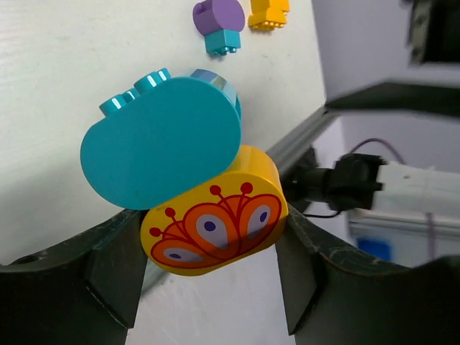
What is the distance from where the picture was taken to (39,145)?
0.745ft

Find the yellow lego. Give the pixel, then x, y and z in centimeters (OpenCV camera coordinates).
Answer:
(268, 7), at (5.5, -23.9, 43.0)

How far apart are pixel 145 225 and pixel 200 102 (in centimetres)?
5.5

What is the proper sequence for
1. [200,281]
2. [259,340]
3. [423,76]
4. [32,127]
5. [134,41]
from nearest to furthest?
[32,127], [134,41], [200,281], [259,340], [423,76]

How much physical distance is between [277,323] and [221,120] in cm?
52.9

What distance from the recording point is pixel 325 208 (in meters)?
0.70

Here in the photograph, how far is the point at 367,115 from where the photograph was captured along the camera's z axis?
727 millimetres

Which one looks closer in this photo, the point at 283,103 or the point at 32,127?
the point at 32,127

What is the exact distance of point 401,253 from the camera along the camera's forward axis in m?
0.82

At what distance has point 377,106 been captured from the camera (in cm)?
18.4

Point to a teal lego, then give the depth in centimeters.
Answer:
(161, 143), 10.5 centimeters

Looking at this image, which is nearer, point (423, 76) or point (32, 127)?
point (32, 127)

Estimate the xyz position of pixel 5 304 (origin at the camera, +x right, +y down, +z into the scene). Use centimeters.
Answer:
(-4.0, 2.3, 5.1)

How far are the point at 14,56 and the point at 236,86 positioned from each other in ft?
0.89

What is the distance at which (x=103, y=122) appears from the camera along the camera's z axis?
10.2 centimetres

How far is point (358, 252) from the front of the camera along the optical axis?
83 mm

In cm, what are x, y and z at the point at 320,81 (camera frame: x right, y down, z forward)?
(20.1, -20.3, 66.4)

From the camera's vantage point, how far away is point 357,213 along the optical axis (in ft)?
2.71

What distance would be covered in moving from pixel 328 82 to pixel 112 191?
2.349ft
